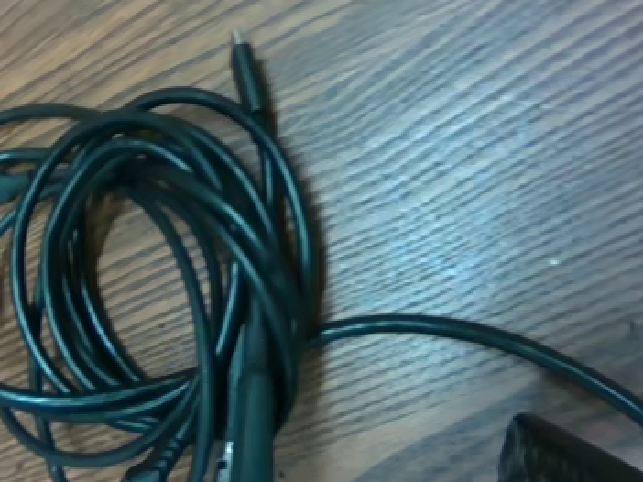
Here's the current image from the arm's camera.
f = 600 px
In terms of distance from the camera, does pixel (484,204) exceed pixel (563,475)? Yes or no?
yes
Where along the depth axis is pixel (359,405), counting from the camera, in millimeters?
166
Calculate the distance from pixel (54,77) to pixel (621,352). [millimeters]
193
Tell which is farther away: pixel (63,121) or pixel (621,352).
pixel (63,121)
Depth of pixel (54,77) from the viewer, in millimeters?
203
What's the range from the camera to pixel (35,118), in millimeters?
203
